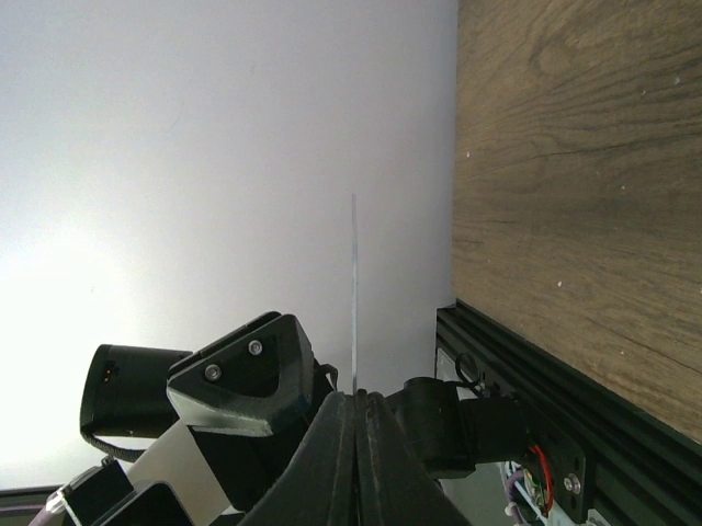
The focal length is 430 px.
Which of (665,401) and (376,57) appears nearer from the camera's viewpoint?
(665,401)

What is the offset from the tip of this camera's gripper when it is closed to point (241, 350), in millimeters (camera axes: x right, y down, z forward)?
(-52, 7, 106)

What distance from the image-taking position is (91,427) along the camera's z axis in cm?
24.1

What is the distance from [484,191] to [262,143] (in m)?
0.342

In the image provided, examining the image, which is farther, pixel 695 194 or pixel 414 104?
pixel 414 104

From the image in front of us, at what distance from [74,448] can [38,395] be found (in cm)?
10.7

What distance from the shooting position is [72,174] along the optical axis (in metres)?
0.633

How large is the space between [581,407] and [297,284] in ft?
1.465

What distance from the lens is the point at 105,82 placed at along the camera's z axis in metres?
0.620

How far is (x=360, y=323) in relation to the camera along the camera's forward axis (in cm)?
72.3

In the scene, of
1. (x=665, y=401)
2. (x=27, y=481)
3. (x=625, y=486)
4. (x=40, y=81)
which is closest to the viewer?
(x=665, y=401)

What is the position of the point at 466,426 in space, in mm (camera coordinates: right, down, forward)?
(113, 157, 407)

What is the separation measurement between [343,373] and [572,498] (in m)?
0.426

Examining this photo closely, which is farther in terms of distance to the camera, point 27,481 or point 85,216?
point 27,481

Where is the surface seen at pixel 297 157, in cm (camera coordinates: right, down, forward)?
(-8.0, -16.6, 67.0)

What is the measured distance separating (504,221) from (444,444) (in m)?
0.251

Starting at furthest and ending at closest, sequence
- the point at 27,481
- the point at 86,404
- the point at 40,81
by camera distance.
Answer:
the point at 27,481 > the point at 40,81 > the point at 86,404

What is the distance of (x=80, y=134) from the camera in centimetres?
62.6

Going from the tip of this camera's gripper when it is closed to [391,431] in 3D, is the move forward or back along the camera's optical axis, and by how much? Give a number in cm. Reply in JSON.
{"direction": "back", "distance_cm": 2.3}

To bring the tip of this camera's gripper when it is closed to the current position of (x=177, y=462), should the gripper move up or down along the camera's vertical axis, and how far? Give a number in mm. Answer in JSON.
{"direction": "down", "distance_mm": 59}

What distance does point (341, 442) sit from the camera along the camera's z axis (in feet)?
0.223

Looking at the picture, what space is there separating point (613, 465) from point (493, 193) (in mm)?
305

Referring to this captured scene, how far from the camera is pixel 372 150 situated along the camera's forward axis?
683 millimetres

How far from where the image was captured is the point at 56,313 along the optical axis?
2.174 ft

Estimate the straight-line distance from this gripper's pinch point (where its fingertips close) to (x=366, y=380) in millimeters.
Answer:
669

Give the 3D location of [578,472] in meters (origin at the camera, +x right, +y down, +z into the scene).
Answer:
(0.188, 0.172, 0.346)

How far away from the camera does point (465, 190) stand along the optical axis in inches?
23.53
